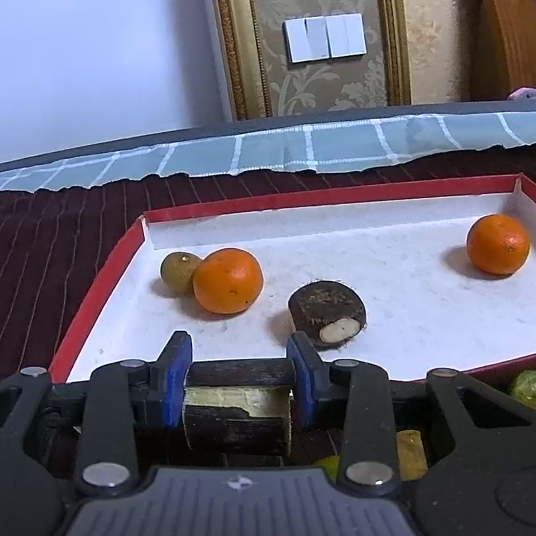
the orange fruit at <228, 280> width (real): 4.3 centimetres
the green fruit at <535, 389> distance from viewpoint: 15.5 centimetres
measured distance the green fruit at <535, 389> to the orange fruit at <228, 280>: 17.9 centimetres
shallower of the orange fruit at <228, 280> and the tray: The orange fruit
